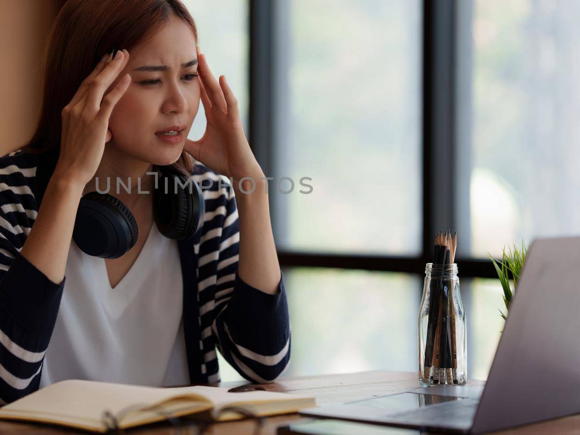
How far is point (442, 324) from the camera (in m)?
3.011
